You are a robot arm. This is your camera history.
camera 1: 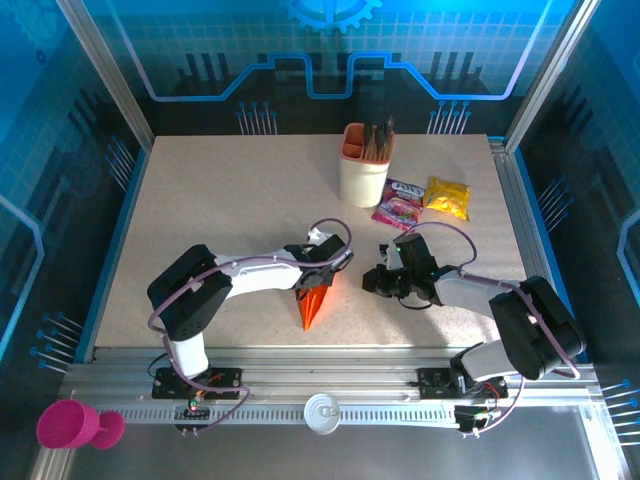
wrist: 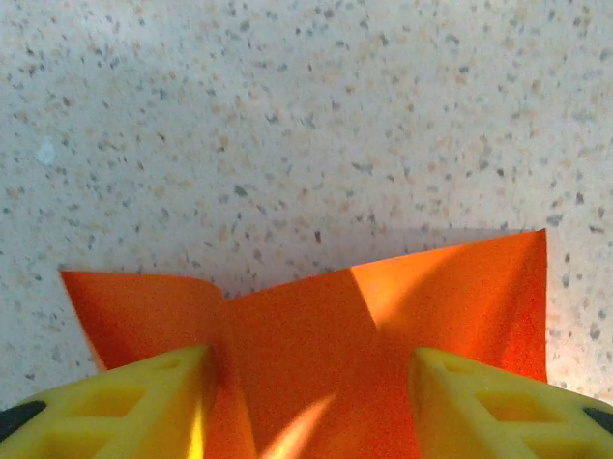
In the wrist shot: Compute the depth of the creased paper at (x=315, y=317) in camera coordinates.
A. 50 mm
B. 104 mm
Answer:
B
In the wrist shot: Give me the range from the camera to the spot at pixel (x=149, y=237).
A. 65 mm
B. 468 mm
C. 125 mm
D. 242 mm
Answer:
C
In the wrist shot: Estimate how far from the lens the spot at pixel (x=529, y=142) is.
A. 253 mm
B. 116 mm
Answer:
B
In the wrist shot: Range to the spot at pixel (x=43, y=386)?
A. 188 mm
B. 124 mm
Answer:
B
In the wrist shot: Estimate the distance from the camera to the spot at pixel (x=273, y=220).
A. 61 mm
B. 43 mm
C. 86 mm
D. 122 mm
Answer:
D
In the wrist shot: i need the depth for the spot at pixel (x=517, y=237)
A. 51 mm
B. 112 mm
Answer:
B
